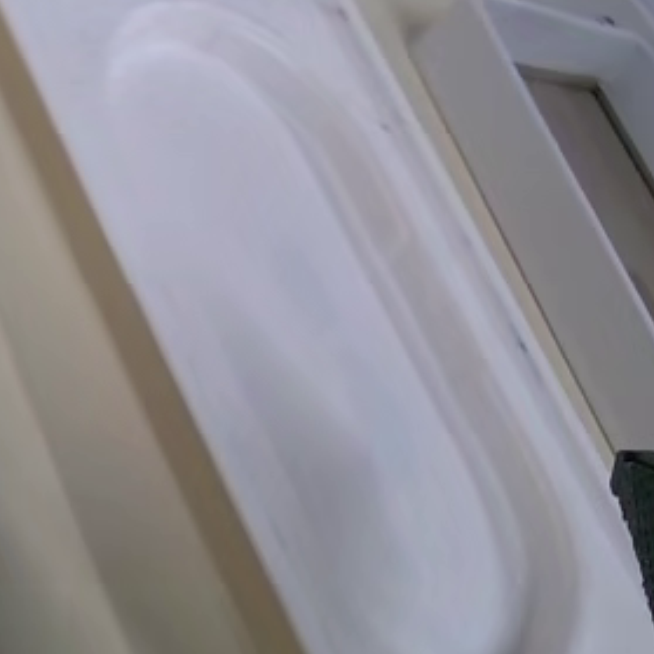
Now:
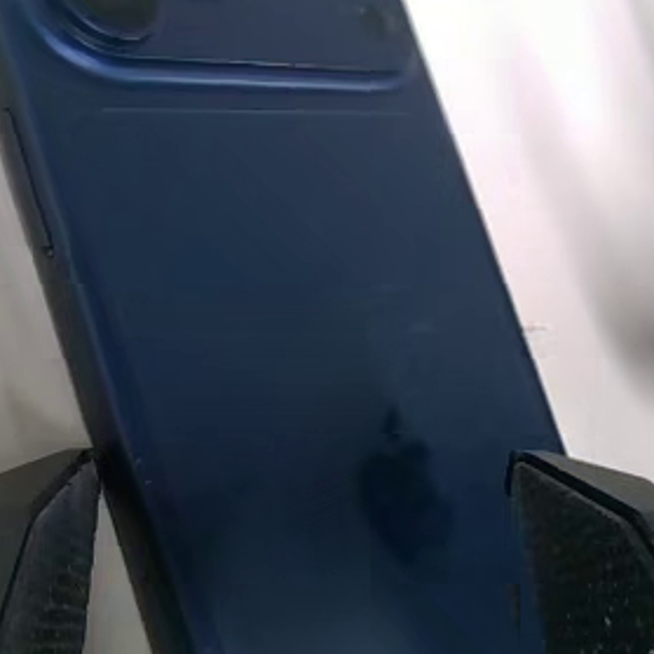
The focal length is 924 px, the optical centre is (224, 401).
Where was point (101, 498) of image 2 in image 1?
on the gripper
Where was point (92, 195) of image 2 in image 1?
out of view
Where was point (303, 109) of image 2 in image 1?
out of view
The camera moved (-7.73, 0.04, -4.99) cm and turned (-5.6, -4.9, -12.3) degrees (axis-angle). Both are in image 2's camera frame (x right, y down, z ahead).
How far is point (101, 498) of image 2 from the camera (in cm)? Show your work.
Same point in image 1: it moves with the camera, so can't triangulate
Depth ~ 10.6 cm
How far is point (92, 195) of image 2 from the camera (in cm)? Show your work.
Same point in image 1: out of view, so can't triangulate
Depth ~ 10.8 cm
